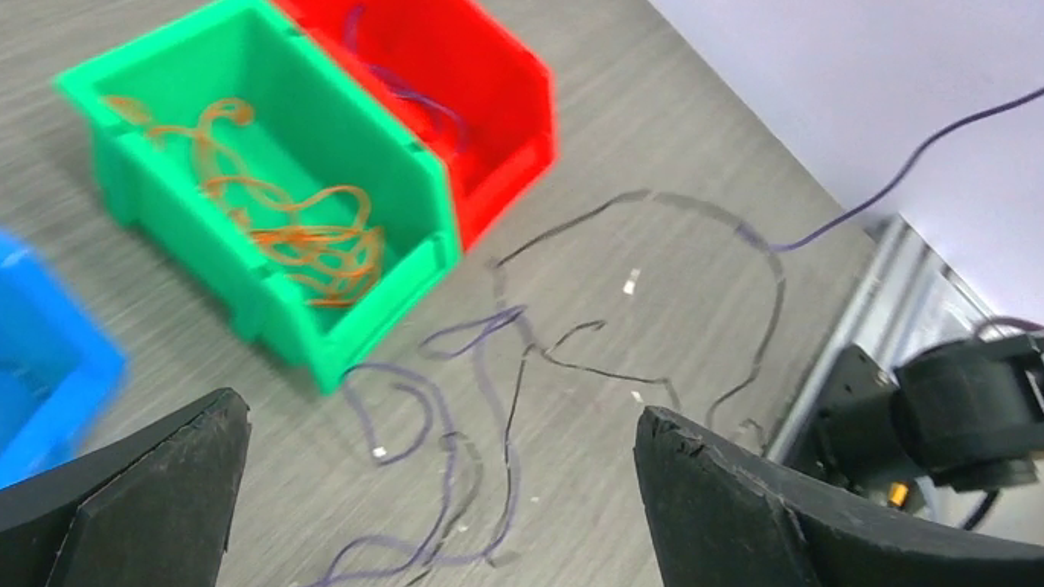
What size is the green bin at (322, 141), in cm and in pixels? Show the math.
Real size ~ 18.4 cm
Opposite edges: (125, 44), (406, 311)
Size in the image = sqrt((406 - 125)**2 + (311 - 44)**2) = 388 px
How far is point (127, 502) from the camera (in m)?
0.093
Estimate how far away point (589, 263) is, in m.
0.474
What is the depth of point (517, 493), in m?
0.384
